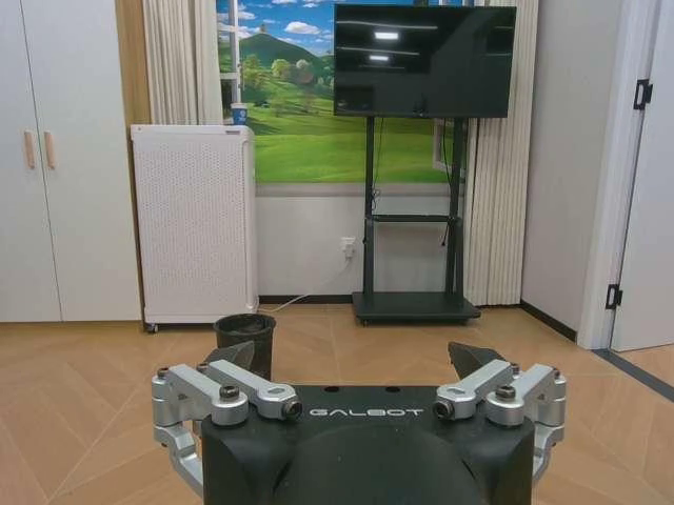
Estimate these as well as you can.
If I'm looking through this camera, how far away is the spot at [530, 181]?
8.1 feet

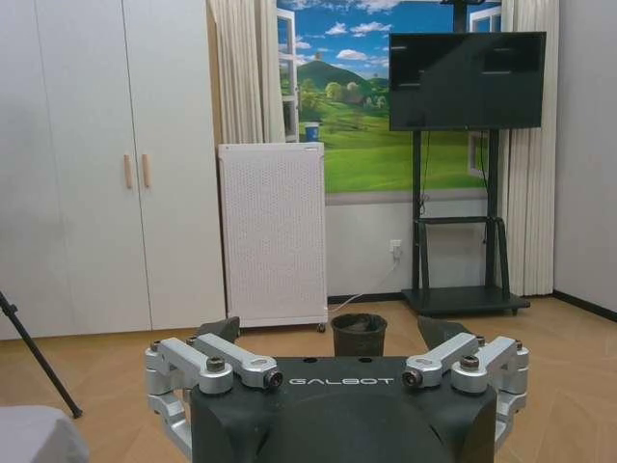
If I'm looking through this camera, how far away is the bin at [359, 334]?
4.8 feet

